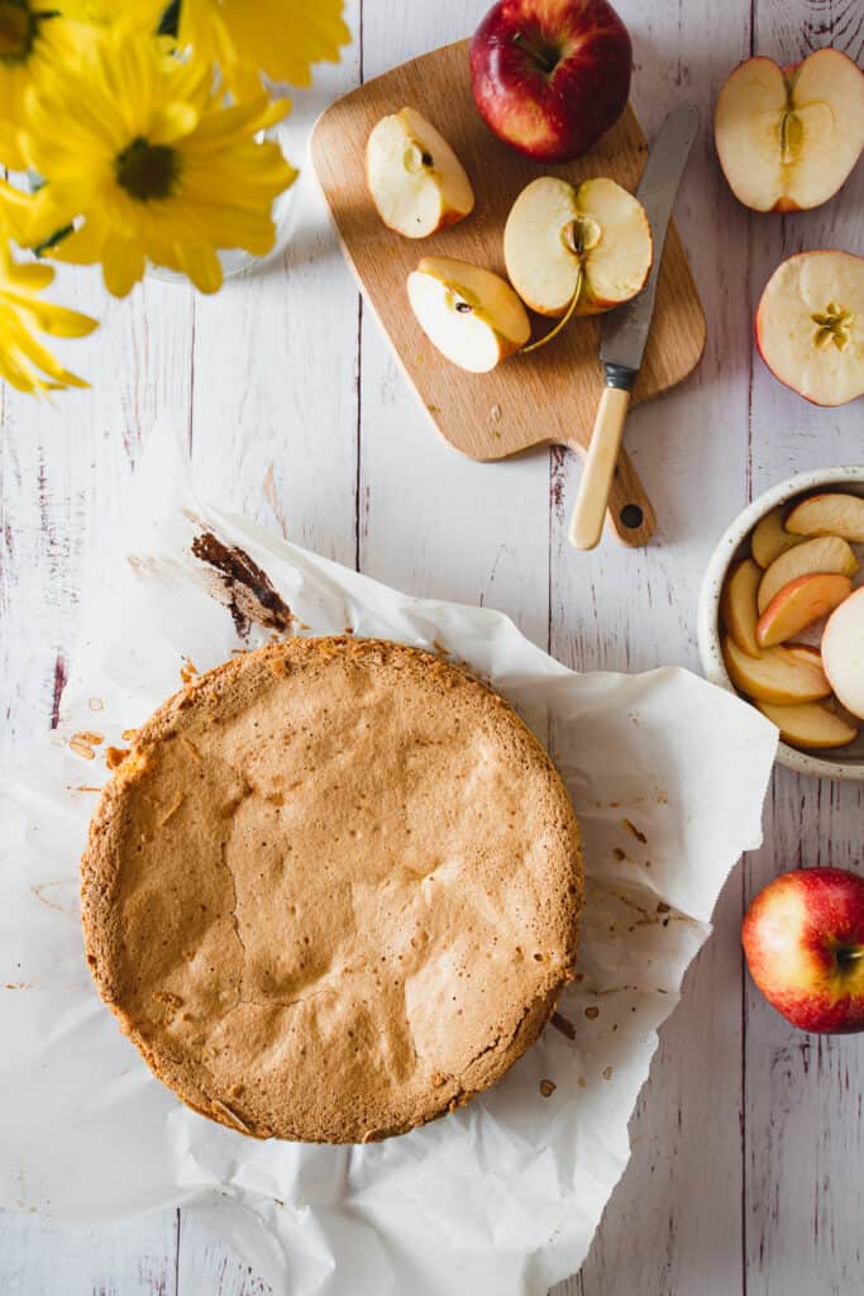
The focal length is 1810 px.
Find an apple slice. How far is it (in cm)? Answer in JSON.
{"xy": [577, 246], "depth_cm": 85.0}
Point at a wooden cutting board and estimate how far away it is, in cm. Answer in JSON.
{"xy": [478, 238], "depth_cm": 87.6}
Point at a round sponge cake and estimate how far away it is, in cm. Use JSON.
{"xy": [330, 891], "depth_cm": 82.2}
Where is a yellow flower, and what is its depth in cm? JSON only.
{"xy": [149, 162], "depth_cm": 60.5}
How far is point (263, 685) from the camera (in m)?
0.826
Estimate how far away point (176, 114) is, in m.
0.587
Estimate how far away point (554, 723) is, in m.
0.860
